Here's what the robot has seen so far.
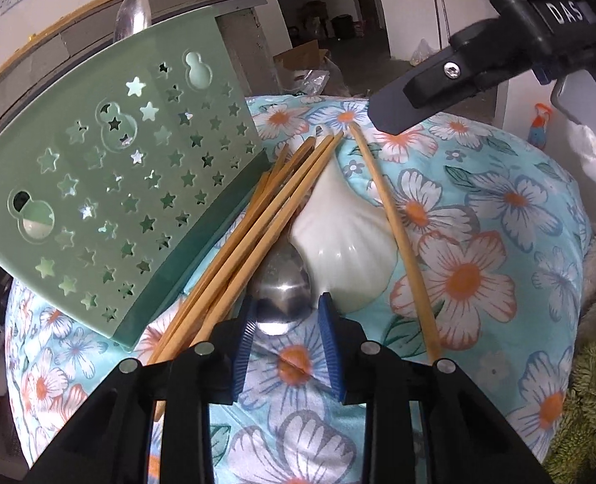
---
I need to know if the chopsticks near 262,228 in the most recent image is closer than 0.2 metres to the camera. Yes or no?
yes
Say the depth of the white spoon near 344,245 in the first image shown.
0.130 metres
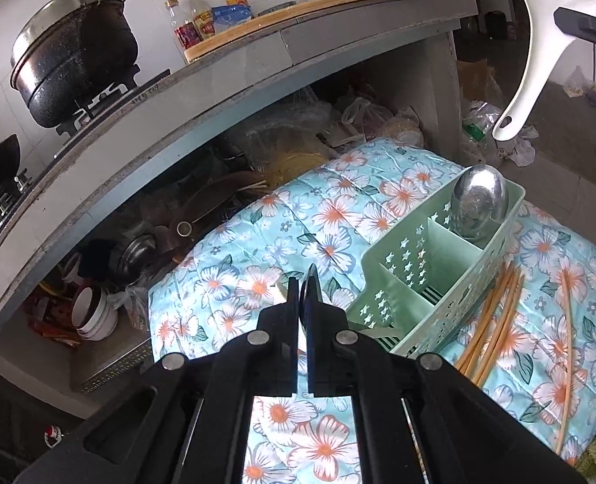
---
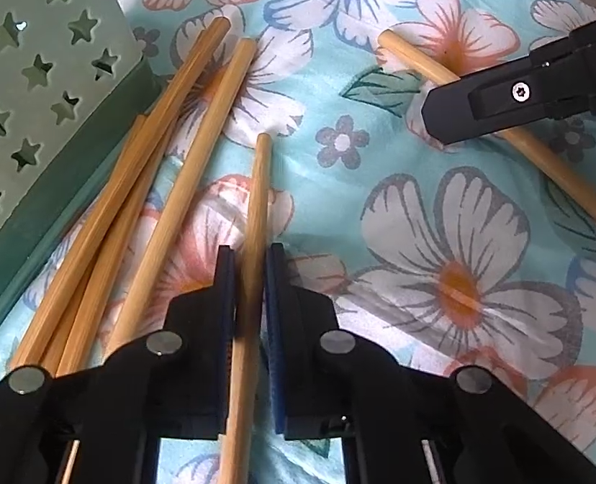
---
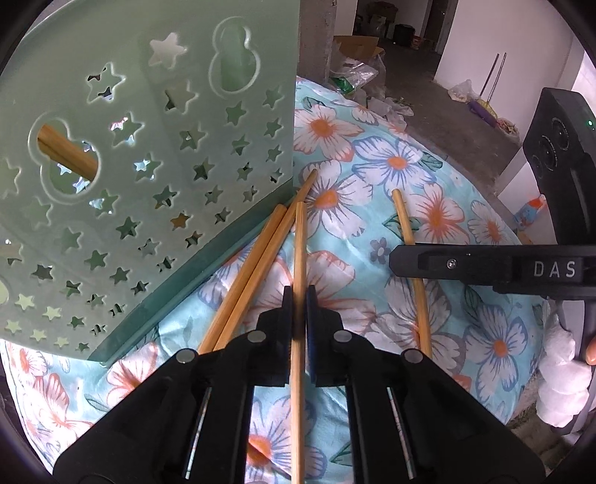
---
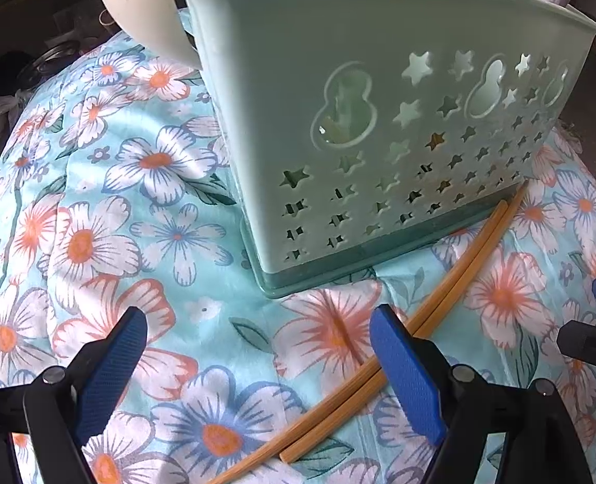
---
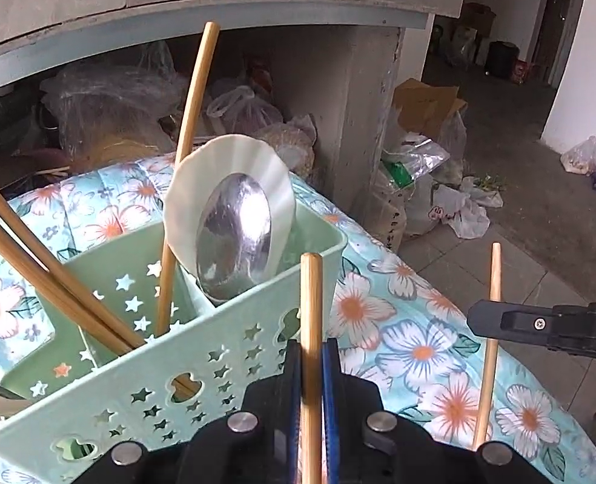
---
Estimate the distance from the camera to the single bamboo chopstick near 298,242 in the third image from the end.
0.131 metres
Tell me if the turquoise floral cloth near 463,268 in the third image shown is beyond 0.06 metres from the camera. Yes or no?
yes
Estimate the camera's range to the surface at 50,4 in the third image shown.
0.088 metres
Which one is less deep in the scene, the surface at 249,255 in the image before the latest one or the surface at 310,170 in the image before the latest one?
the surface at 310,170 in the image before the latest one
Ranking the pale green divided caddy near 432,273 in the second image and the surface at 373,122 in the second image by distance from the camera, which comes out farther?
the surface at 373,122 in the second image
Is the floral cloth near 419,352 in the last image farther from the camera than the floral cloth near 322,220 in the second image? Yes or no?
no
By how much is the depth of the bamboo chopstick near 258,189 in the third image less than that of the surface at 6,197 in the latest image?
0.312 metres
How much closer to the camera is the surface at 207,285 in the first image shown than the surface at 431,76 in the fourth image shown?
1.695 metres
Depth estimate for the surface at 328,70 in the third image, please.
0.146 metres
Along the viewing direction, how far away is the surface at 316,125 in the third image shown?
0.138 metres
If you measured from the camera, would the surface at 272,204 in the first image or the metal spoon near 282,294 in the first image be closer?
the metal spoon near 282,294 in the first image
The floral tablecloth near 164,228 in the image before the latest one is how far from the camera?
0.165 metres
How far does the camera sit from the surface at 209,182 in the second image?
0.780 metres
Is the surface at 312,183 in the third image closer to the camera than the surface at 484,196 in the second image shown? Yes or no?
yes
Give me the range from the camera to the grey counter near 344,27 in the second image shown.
0.314 metres
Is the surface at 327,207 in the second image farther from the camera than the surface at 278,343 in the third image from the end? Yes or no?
yes
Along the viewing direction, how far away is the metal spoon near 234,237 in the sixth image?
0.147 metres
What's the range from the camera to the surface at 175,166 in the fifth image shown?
0.191 metres
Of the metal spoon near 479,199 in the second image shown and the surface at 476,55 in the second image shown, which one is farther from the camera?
the surface at 476,55 in the second image shown
